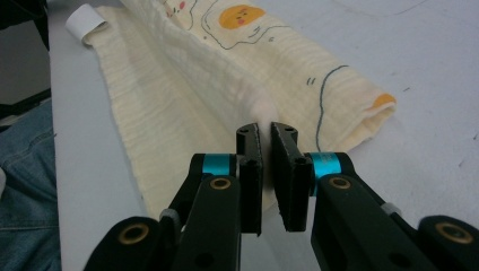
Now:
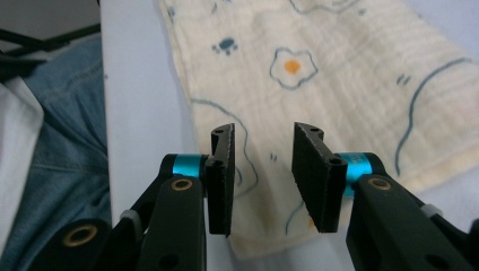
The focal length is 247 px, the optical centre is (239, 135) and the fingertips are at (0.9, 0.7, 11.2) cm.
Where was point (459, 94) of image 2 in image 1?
[350, 83]
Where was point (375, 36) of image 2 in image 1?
[285, 54]
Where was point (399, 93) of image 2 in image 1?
[310, 91]
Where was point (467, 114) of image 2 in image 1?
[356, 96]
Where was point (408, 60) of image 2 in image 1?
[311, 66]
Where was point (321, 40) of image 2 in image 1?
[248, 66]
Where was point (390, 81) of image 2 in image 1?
[302, 84]
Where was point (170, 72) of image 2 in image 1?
[109, 122]
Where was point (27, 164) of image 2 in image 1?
out of view
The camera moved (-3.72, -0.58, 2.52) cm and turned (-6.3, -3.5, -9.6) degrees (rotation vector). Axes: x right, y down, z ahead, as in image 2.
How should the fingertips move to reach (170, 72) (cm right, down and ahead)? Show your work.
Same point in image 1: (109, 122)
Lens distortion: small
Corrected for the turn = (109, 122) rotated by (6.3, 3.5, 9.6) degrees = (132, 75)
Disparity in x = 132 - 170 = -38 px
Pixels from centre = 132 - 239 = -107 px
Depth = (focal length * move right - pixels from centre * move ahead) / disparity = (247 * (-3.72) - (-107) * 2.52) / (-38) = (-918.84 - (-269.64)) / (-38) = -649.2 / (-38) = 17.1 cm
Right of the camera = (x - centre x) * depth / focal length = (170 - 239) * 17.1 / 247 = -4.8 cm
Down from the camera = (y - centre y) * depth / focal length = (72 - 135) * 17.1 / 247 = -4.4 cm
Offset = (right, down, depth) - fingertips = (-4.8, -4.4, 17.1) - (0.9, 0.7, 11.2) = (-5.7, -5.1, 5.9) cm
If I closed now, would that point be between the fingertips? no
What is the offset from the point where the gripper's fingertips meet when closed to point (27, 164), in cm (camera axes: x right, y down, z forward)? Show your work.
Same point in image 1: out of view, so can't triangulate
Depth ~ 22.3 cm
Right of the camera ~ -19.4 cm
Down from the camera ~ 2.7 cm
Offset = (right, down, depth) - fingertips = (-19.4, 2.7, 22.3) - (0.9, 0.7, 11.2) = (-20.3, 2.0, 11.1) cm
If I closed now, would that point be between the fingertips? no
